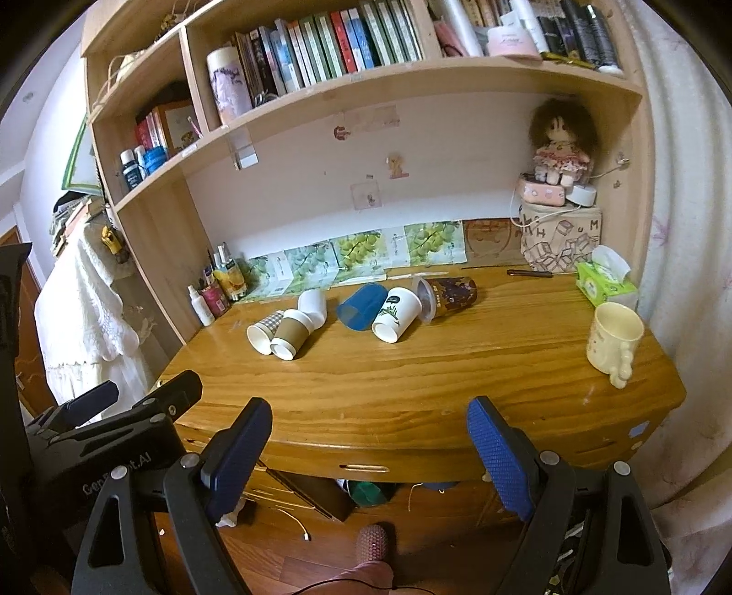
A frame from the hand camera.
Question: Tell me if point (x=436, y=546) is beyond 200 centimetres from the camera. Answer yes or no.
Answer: No

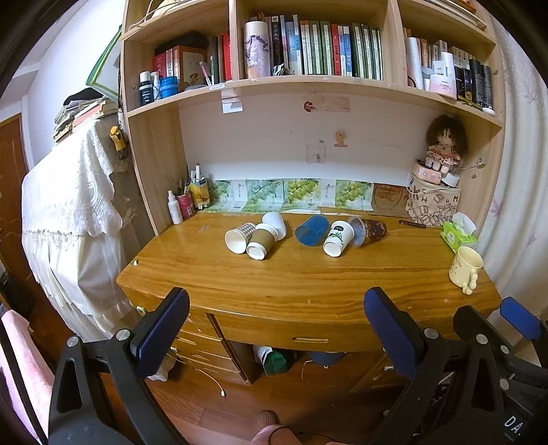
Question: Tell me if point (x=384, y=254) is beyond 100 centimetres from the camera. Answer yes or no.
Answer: No

